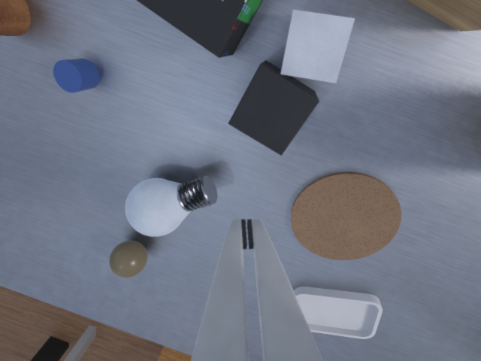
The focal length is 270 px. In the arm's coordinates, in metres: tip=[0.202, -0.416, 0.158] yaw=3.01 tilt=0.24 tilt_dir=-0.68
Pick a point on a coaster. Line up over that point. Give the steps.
Coaster: at (346, 216)
Where the gripper would land: (261, 161)
Error right in the picture ~ 0.081 m
Error up in the picture ~ -0.045 m
Picture right, in the arm's axes = (cos(yaw), sin(yaw)) = (cos(3.01), sin(3.01)) = (-0.991, 0.131)
Picture up, in the arm's axes = (-sin(yaw), cos(yaw)) = (-0.131, -0.991)
Move = error right * picture right + error up * picture up = 0.081 * (-0.991, 0.131) + (-0.045) * (-0.131, -0.991) = (-0.074, 0.055) m
New position = tip + move = (0.202, -0.416) + (-0.074, 0.055) = (0.128, -0.361) m
Length of the move = sqrt((-0.074)**2 + 0.055**2) = 0.092 m
Already lined up (within 0.02 m)? 0.092 >= 0.02, so no
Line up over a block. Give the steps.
Block: at (273, 108)
Where the gripper would land: (261, 161)
Error right in the picture ~ 0.009 m
Error up in the picture ~ 0.058 m
Picture right, in the arm's axes = (cos(yaw), sin(yaw)) = (cos(3.01), sin(3.01)) = (-0.991, 0.131)
Picture up, in the arm's axes = (-sin(yaw), cos(yaw)) = (-0.131, -0.991)
Move = error right * picture right + error up * picture up = 0.009 * (-0.991, 0.131) + 0.058 * (-0.131, -0.991) = (-0.017, -0.056) m
New position = tip + move = (0.202, -0.416) + (-0.017, -0.056) = (0.185, -0.472) m
Length of the move = sqrt((-0.017)**2 + (-0.056)**2) = 0.059 m
Already lined up (within 0.02 m)? 0.059 >= 0.02, so no
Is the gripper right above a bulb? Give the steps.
Bulb: at (166, 204)
Where the gripper would land: (261, 161)
Error right in the picture ~ -0.074 m
Error up in the picture ~ -0.028 m
Picture right, in the arm's axes = (cos(yaw), sin(yaw)) = (cos(3.01), sin(3.01)) = (-0.991, 0.131)
Picture up, in the arm's axes = (-sin(yaw), cos(yaw)) = (-0.131, -0.991)
Move = error right * picture right + error up * picture up = -0.074 * (-0.991, 0.131) + (-0.028) * (-0.131, -0.991) = (0.077, 0.018) m
New position = tip + move = (0.202, -0.416) + (0.077, 0.018) = (0.279, -0.398) m
Length of the move = sqrt(0.077**2 + 0.018**2) = 0.079 m
Lined up (within 0.02 m)? 0.079 >= 0.02, so no
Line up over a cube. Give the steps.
Cube: at (316, 45)
Where the gripper would land: (261, 161)
Error right in the picture ~ 0.030 m
Error up in the picture ~ 0.094 m
Picture right, in the arm's axes = (cos(yaw), sin(yaw)) = (cos(3.01), sin(3.01)) = (-0.991, 0.131)
Picture up, in the arm's axes = (-sin(yaw), cos(yaw)) = (-0.131, -0.991)
Move = error right * picture right + error up * picture up = 0.030 * (-0.991, 0.131) + 0.094 * (-0.131, -0.991) = (-0.042, -0.089) m
New position = tip + move = (0.202, -0.416) + (-0.042, -0.089) = (0.160, -0.505) m
Length of the move = sqrt((-0.042)**2 + (-0.089)**2) = 0.098 m
Already lined up (within 0.02 m)? 0.098 >= 0.02, so no
